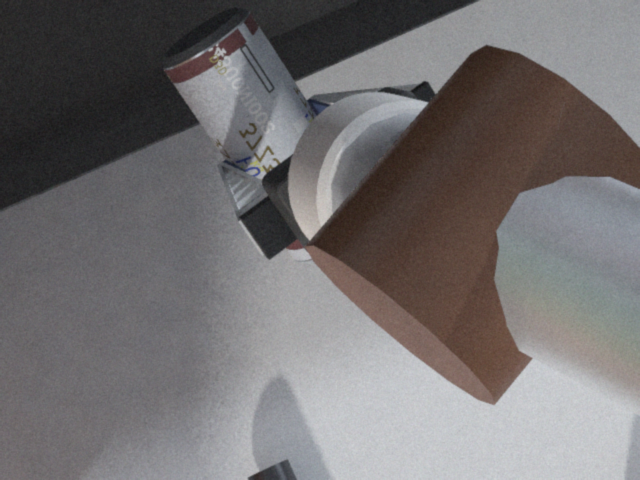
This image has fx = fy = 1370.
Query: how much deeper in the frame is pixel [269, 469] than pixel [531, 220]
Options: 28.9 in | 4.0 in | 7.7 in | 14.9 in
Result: 14.9 in
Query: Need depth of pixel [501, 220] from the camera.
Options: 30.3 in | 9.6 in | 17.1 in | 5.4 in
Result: 17.1 in
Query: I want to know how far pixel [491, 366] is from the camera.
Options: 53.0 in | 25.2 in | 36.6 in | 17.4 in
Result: 17.4 in
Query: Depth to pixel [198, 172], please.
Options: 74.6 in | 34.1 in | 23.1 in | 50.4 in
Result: 34.1 in
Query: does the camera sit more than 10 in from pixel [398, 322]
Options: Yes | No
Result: Yes
